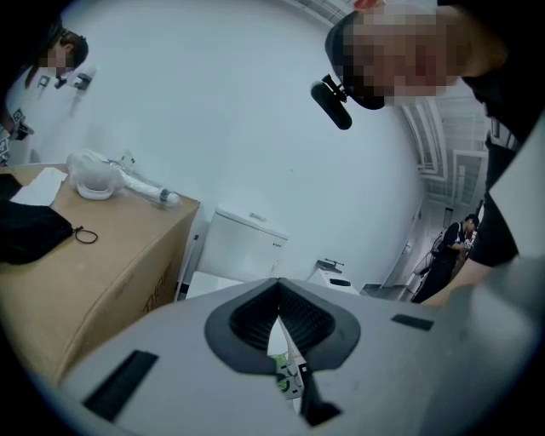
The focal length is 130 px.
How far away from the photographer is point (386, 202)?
1.223m

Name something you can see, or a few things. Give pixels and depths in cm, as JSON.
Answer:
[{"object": "toilet tank", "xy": [248, 247], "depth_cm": 55.3}]

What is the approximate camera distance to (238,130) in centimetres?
59.9

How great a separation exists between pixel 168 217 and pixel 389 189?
194.0 cm

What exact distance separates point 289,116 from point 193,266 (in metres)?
1.094

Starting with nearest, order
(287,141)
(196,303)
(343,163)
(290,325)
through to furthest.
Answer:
1. (196,303)
2. (290,325)
3. (287,141)
4. (343,163)

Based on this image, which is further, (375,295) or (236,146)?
(375,295)

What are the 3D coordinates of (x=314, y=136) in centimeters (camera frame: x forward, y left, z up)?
(74.7, -26.8, 52.9)

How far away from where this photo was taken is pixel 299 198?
81.9 centimetres

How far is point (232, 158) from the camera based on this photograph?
0.631 metres

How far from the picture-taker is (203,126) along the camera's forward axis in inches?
21.12

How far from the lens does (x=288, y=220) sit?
0.831m

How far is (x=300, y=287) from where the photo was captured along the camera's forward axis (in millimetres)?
90

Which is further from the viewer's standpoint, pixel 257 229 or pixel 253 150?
pixel 253 150

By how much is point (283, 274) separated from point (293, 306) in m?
0.943

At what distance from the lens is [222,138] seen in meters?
0.586

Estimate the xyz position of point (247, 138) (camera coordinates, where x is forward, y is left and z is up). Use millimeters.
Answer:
(626, 144, 426)

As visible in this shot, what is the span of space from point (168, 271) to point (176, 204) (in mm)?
266
